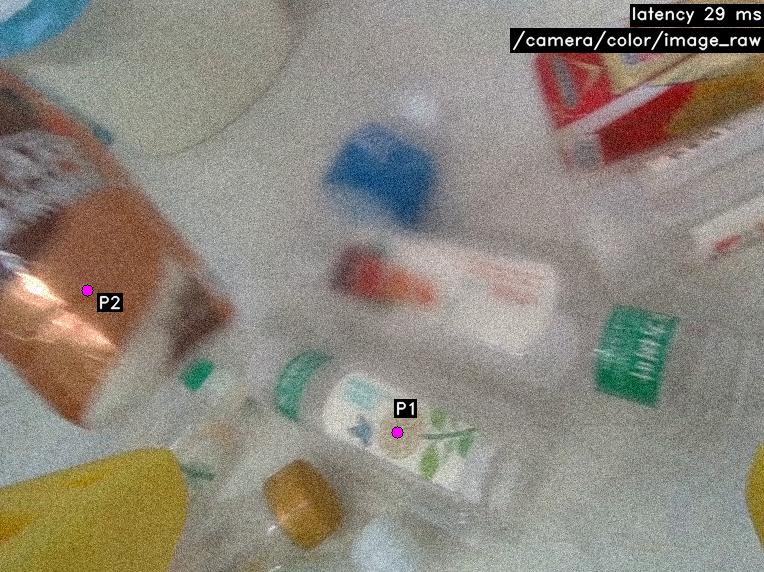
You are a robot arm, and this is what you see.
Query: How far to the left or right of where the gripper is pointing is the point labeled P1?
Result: left: 26 mm
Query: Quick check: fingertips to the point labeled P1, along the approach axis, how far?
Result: approx. 116 mm
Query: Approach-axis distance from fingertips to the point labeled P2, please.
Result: approx. 61 mm
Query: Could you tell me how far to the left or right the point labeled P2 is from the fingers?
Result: left: 99 mm
